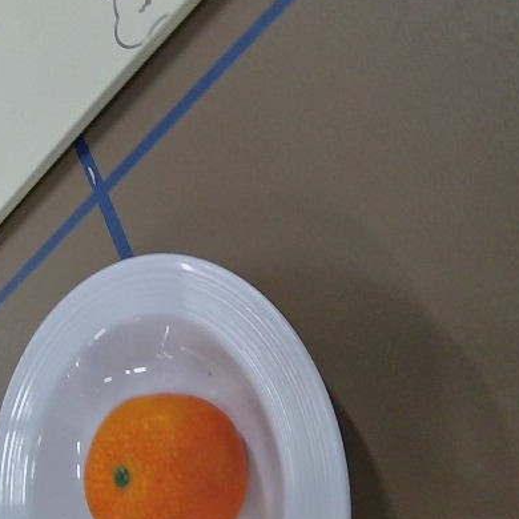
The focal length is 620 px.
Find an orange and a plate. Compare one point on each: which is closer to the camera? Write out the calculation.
Orange: at (165, 466), depth: about 24.8 cm
Plate: at (157, 322), depth: about 29.2 cm
Depths: 24.8 < 29.2
Answer: orange
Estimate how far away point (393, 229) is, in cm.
25.5
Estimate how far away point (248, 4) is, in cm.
32.9
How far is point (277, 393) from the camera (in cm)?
24.5
